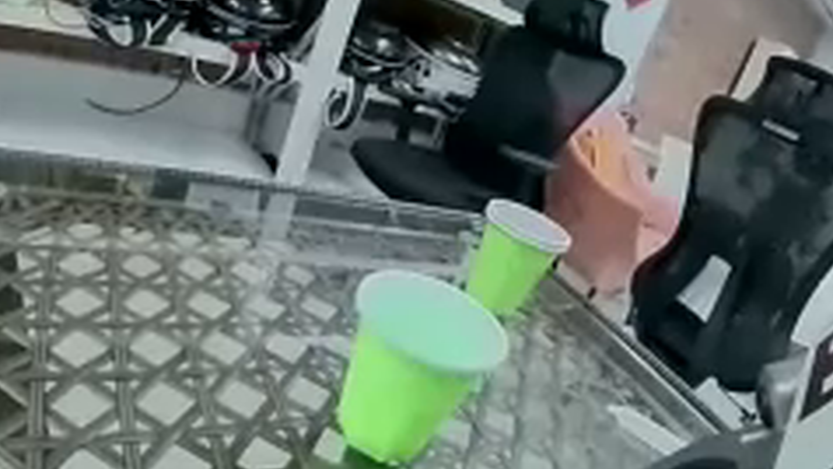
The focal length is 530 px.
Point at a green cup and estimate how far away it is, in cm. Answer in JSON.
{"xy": [421, 390], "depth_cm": 22.3}
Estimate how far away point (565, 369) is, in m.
0.424
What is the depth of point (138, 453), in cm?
22.5
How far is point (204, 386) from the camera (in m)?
0.279
